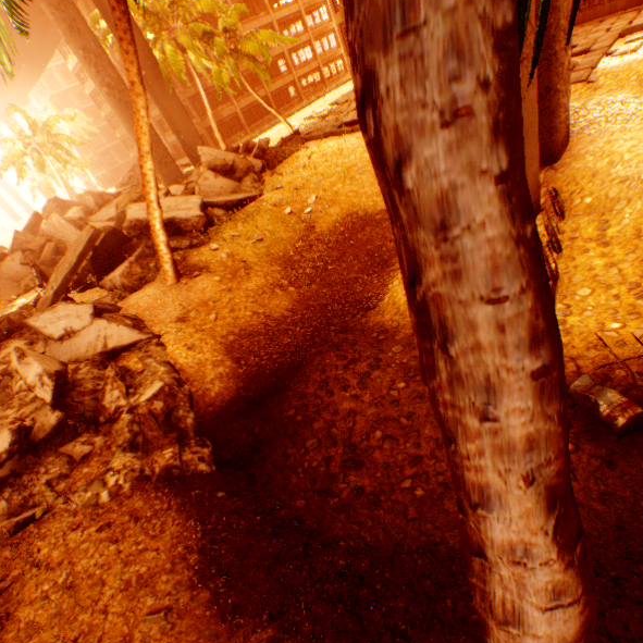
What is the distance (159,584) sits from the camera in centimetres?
506

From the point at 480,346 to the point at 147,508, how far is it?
23.6 feet

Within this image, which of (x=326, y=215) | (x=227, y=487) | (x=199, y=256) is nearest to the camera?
(x=227, y=487)

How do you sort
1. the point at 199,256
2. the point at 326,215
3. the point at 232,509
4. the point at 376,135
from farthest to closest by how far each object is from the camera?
the point at 326,215, the point at 199,256, the point at 232,509, the point at 376,135

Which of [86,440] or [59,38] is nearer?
[86,440]

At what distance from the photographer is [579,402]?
575 cm

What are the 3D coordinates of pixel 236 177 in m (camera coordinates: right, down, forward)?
(-4.09, -6.93, 16.79)

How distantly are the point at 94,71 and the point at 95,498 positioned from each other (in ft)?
85.3

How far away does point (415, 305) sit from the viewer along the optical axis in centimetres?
85

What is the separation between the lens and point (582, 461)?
5.47 m

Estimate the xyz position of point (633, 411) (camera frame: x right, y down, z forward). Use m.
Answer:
(4.65, 1.34, 5.09)

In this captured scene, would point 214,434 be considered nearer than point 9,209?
Yes

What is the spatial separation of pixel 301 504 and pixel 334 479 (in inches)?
29.5

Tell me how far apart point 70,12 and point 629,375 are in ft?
102

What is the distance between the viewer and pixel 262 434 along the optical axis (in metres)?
8.17

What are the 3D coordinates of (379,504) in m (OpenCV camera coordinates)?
(1.01, 3.19, 6.10)

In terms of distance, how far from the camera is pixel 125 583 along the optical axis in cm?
511

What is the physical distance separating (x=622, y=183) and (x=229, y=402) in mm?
12484

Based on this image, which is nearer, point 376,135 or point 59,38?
point 376,135

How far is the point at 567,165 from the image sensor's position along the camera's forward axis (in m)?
11.3

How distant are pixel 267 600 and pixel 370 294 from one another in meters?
8.80

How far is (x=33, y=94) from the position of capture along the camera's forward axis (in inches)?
2416

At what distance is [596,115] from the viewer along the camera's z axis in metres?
12.1
